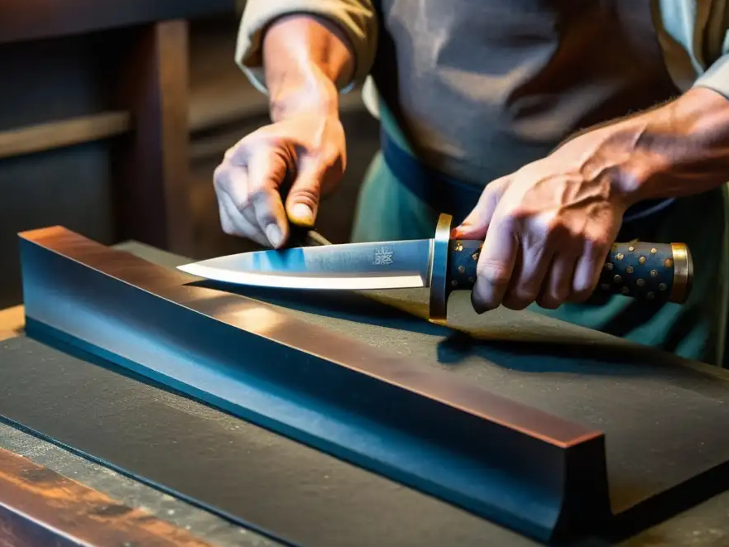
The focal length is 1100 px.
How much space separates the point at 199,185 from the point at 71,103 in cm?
57

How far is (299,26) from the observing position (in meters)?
1.58

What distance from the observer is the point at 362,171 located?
327 cm

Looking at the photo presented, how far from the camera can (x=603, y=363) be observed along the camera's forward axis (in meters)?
1.17

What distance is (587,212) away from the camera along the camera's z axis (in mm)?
1217

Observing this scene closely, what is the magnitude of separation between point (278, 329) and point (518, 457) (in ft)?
0.96

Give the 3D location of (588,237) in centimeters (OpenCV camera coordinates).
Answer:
(24, -4, 120)

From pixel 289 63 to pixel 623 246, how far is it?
0.58 metres

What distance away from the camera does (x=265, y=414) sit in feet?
3.43

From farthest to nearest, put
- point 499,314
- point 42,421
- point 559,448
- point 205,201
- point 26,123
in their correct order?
point 205,201, point 26,123, point 499,314, point 42,421, point 559,448

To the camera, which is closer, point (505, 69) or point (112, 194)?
point (505, 69)

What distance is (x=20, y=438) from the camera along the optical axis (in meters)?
1.03

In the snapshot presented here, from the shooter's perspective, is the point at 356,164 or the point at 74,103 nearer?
the point at 74,103

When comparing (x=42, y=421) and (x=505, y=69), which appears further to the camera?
(x=505, y=69)

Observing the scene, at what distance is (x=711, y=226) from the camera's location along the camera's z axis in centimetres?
153

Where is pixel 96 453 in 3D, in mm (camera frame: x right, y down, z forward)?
(-241, 162, 987)

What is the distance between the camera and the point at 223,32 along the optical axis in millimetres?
2801

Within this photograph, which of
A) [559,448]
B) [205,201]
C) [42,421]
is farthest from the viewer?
[205,201]

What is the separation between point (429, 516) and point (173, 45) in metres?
1.59

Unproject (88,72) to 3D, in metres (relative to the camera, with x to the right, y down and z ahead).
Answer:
(-0.57, -0.42, 2.28)

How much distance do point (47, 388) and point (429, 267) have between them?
16.3 inches

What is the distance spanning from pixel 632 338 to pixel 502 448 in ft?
2.14

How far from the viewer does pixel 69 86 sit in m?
2.24
